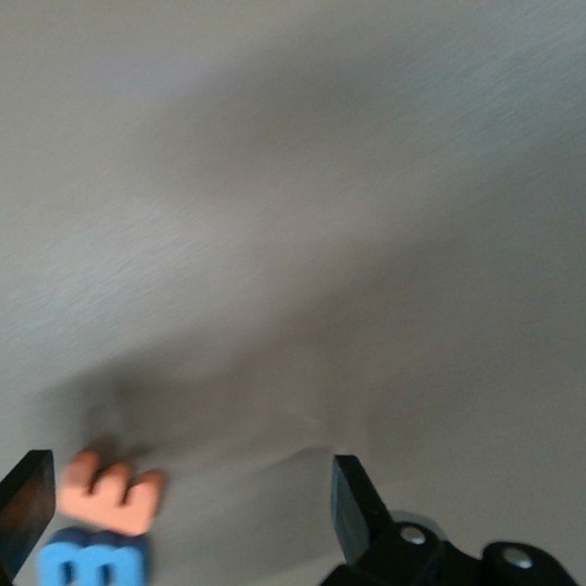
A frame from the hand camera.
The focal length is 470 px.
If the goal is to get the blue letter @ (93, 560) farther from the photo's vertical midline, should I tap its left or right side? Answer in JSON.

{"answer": "right"}

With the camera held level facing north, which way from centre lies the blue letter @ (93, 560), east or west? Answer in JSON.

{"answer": "west"}

